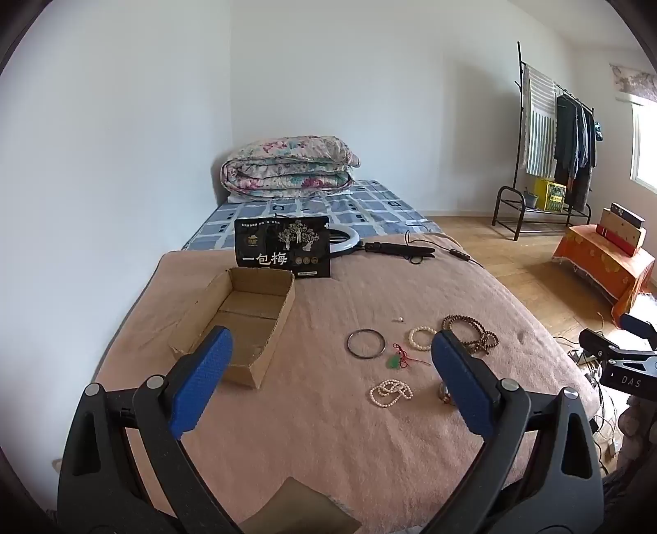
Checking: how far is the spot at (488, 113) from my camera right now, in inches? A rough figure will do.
64 in
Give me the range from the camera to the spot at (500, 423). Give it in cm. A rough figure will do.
5 cm
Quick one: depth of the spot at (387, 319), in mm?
492 mm
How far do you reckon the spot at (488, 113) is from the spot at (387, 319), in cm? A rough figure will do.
222 cm
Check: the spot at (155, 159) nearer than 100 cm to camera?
yes
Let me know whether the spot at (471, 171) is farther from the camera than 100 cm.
yes
